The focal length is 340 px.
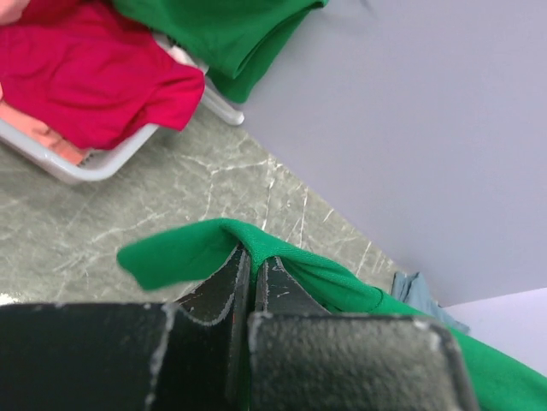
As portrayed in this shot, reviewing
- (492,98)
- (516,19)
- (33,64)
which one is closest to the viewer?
(33,64)

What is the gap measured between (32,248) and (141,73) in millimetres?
285

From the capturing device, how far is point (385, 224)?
83.9 centimetres

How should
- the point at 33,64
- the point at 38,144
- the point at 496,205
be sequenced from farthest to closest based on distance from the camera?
the point at 496,205 → the point at 33,64 → the point at 38,144

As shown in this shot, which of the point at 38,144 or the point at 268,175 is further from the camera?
the point at 268,175

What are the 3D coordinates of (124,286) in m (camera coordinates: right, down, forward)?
(-0.204, 0.109, 0.460)

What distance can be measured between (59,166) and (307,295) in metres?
0.379

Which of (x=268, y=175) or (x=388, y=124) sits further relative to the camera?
(x=268, y=175)

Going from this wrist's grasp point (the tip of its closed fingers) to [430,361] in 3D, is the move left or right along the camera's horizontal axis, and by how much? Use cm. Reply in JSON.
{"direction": "right", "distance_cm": 2.0}

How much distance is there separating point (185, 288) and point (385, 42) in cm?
51.0

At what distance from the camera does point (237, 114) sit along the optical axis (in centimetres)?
70.7

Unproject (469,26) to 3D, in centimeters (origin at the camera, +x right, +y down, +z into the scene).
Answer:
(29.8, -27.2, 49.9)

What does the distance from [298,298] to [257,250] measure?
0.046 m

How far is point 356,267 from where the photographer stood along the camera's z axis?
0.810 m

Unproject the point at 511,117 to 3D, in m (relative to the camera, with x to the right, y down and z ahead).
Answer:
(0.415, -0.156, 0.574)

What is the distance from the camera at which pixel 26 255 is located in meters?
0.403

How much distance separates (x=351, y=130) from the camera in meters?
0.679

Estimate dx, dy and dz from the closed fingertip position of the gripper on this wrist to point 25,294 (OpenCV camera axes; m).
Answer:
(-0.284, 0.084, 0.238)

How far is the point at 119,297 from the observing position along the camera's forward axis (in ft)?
1.477

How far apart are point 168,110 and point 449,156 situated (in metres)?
0.532

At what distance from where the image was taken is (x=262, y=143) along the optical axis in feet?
2.505

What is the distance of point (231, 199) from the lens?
2.107ft

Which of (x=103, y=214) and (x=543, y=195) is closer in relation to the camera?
(x=103, y=214)

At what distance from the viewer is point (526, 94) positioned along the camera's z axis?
54.2 centimetres

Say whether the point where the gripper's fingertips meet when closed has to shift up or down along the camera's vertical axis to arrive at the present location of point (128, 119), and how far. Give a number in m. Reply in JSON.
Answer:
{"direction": "up", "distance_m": 0.141}

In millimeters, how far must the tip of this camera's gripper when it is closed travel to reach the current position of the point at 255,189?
549

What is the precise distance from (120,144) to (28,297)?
0.219 meters
